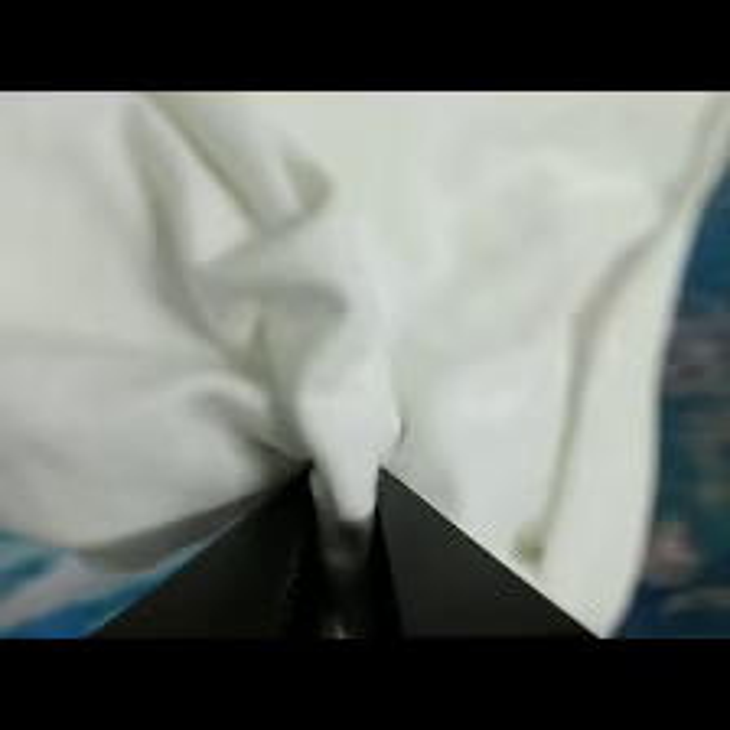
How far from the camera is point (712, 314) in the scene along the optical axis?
279 mm

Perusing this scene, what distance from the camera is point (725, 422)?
0.931 feet

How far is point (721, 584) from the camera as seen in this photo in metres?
0.291
